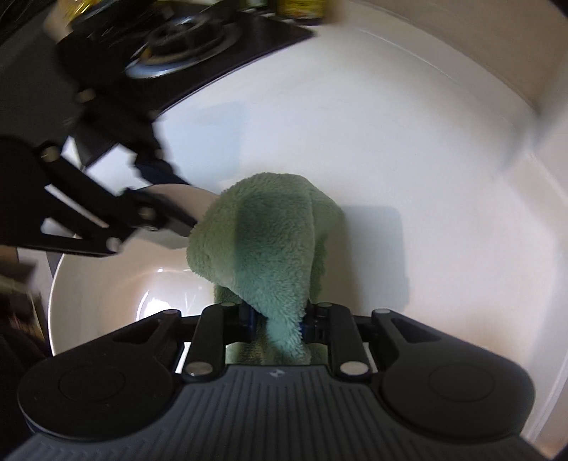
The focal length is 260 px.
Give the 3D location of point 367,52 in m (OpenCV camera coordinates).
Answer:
(0.132, -0.302, 0.335)

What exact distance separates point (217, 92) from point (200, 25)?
20.4cm

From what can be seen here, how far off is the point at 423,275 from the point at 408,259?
0.064 ft

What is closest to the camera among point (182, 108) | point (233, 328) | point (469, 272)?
point (233, 328)

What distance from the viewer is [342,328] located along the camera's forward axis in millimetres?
80

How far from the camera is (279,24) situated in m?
0.378

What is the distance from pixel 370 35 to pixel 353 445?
54.8 centimetres

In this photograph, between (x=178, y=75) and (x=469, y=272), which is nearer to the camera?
(x=469, y=272)

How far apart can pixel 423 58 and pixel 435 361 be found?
48.5 centimetres

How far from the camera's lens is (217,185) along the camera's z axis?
23.2 centimetres

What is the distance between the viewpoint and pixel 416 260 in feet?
0.682

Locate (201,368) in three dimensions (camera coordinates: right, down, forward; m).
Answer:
(-0.021, 0.032, 0.059)

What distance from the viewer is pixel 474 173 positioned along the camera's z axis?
238 mm

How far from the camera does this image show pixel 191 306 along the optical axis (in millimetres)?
208

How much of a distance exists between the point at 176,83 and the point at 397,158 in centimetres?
30.5

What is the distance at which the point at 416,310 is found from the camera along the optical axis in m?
0.193

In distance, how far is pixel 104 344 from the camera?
0.060 metres

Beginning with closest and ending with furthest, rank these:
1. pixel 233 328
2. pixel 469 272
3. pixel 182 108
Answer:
pixel 233 328
pixel 469 272
pixel 182 108

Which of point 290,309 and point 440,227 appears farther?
point 440,227

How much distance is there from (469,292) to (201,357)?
22.8 cm

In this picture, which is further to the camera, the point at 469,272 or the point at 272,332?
the point at 469,272

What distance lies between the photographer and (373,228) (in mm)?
219

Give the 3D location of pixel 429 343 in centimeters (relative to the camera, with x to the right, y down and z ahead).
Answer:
(4.2, 3.0, 6.6)
